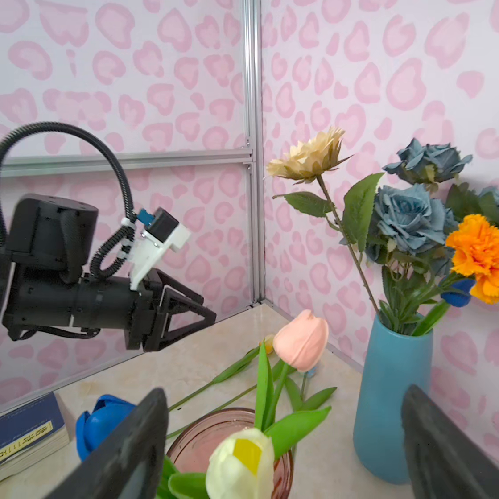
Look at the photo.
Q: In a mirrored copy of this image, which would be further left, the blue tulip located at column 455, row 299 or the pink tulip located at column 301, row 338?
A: the blue tulip
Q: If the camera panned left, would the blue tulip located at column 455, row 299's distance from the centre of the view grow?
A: yes
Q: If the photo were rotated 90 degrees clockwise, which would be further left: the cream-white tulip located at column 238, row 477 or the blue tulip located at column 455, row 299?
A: the cream-white tulip
